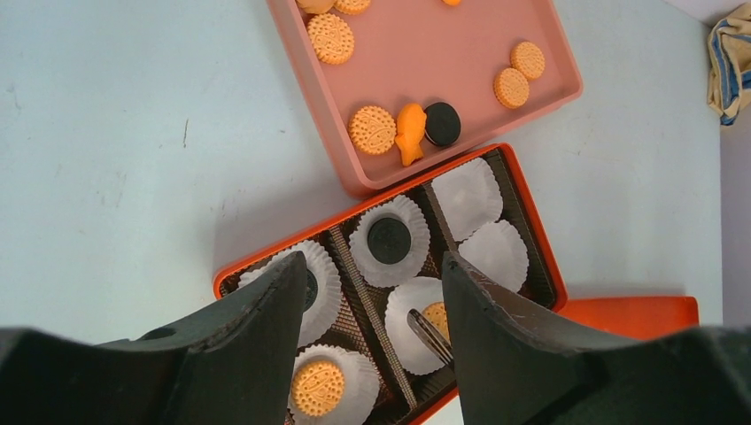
For the black cookie near (x=390, y=238) and the pink tray near (x=431, y=55), the object closer to the fingertips of the gripper is the black cookie.
In the photo, the orange cookie near (x=509, y=84) appears, relative to the black cookie near (x=390, y=238), more to the right.
